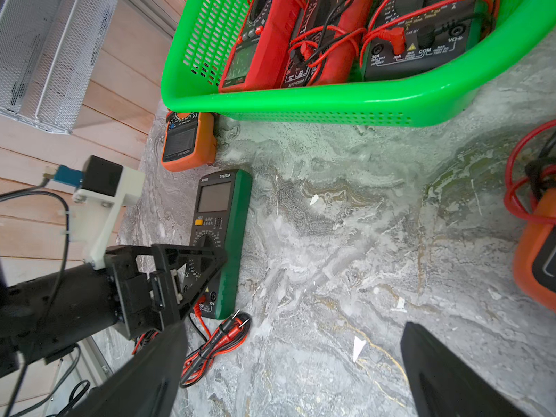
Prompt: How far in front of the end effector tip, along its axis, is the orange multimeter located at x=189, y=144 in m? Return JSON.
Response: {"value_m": 0.283}

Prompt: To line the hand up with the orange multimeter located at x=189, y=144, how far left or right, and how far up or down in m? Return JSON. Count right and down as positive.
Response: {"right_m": -0.159, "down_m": -0.010}

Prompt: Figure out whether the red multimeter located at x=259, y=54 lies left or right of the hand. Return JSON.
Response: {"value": "left"}

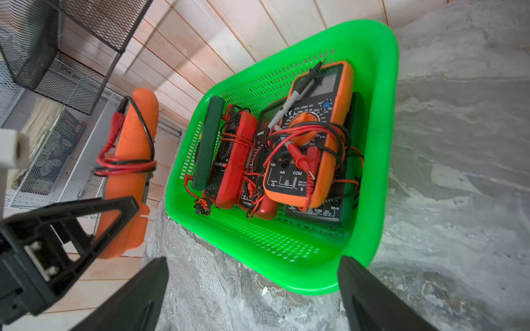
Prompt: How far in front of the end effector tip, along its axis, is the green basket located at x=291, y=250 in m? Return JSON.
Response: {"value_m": 0.076}

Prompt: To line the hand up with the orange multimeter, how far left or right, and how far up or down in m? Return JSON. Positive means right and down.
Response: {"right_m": 0.078, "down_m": -0.049}

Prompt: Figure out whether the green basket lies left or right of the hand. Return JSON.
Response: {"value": "right"}

